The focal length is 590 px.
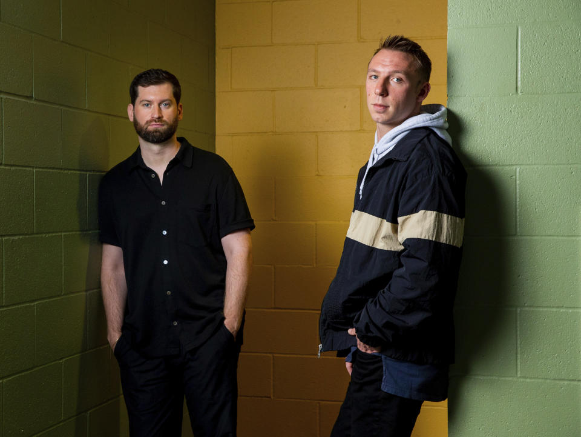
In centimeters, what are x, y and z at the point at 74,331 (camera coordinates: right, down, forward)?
(-87, 46, 238)

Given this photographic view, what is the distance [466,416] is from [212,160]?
140 cm

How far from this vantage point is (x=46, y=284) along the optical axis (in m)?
2.21

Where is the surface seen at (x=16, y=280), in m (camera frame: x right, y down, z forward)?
(-0.96, 0.21, 2.05)

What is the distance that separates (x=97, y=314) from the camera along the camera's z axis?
254 cm

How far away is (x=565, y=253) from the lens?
1834 millimetres

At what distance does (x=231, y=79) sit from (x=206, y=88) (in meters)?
0.18

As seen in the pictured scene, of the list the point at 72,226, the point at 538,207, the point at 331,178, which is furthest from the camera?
the point at 331,178

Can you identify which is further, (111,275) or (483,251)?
(111,275)

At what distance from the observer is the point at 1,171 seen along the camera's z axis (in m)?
1.98

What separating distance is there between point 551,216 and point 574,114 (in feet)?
1.05

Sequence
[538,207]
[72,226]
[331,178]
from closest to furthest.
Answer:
[538,207]
[72,226]
[331,178]

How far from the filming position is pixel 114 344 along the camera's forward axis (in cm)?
240

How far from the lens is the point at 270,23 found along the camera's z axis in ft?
11.3

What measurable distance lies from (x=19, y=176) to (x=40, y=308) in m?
0.50

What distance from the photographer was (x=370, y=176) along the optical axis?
1.79 metres

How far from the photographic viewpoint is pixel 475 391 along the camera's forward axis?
189 cm

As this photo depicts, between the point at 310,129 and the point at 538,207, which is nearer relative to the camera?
the point at 538,207

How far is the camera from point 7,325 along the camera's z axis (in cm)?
201

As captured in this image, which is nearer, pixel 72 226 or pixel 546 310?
pixel 546 310

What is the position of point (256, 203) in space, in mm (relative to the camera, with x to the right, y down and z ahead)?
(-202, -90, 3486)

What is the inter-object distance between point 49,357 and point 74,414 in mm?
306

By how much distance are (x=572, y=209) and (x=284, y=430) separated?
228cm
